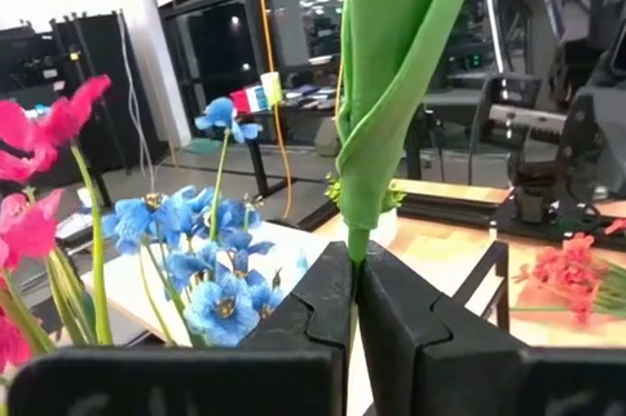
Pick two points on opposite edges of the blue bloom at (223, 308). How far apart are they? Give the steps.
Physical span ~ 2.8 cm
Edge pixels: (200, 332), (246, 286)
Span in the image = sqrt((246 - 200)**2 + (332 - 286)**2) = 65 px
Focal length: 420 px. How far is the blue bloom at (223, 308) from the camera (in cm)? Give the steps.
Distance from the camera = focal length * physical span / span in the image = 420 * 2.8 / 65 = 18.1 cm
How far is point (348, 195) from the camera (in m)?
0.090
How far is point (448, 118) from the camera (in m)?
1.113
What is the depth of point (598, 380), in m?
0.035
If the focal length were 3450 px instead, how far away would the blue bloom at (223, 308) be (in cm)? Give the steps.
Distance from the camera = focal length * physical span / span in the image = 3450 * 2.8 / 65 = 148.6 cm
